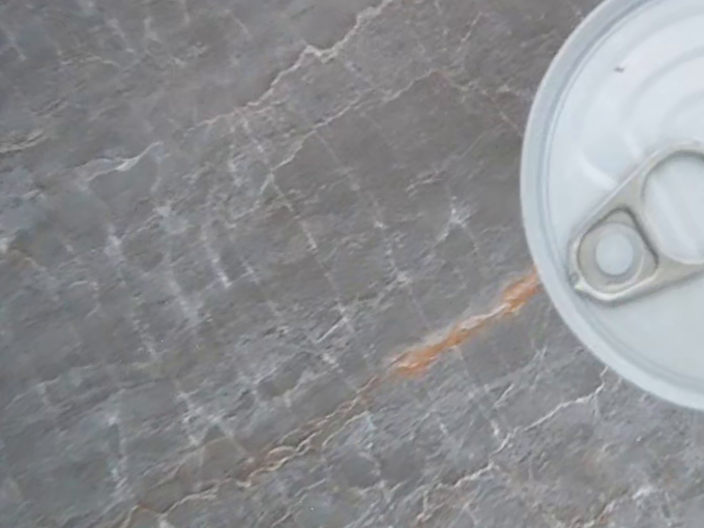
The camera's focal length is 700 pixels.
Q: Please estimate how far the point at x=6, y=342 lies from the stone floor near x=311, y=490.
A: 0.10 m
Q: If I'm looking through this camera, how far away is the point at x=453, y=496?
A: 0.19 m
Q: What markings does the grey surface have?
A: It has pale, stone-like veins and an orange-brown streak.
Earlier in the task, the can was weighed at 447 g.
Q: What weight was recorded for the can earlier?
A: 447 g
Q: What's the distance to the stone floor near x=311, y=490 from the camera position?
A: 0.20 m
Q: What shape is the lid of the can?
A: The lid is round, though only part of it is in view.
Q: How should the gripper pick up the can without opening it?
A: Grip it by its sides and avoid pulling the ring tab on the lid.
